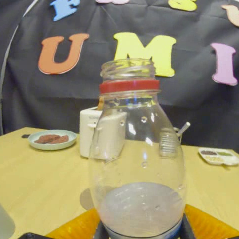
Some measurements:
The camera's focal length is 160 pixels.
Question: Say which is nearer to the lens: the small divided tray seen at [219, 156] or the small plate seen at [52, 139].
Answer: small divided tray

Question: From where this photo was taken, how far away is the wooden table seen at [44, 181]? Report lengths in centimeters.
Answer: 32.2

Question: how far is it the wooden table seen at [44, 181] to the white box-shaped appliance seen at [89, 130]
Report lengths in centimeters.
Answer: 21.5

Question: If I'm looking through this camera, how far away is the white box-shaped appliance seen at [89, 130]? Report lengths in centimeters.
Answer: 47.7

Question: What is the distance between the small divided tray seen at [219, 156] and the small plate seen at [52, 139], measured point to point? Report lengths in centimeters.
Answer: 66.1

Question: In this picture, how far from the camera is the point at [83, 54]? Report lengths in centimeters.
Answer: 87.1

